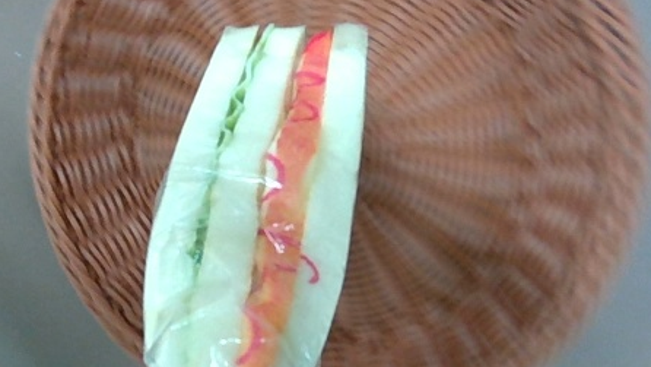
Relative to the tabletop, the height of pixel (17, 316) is 0 cm.
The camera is 31 cm above the tabletop.
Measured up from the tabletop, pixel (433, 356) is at 4 cm.
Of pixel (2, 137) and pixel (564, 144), pixel (2, 137) is lower.
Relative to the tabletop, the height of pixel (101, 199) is 3 cm.
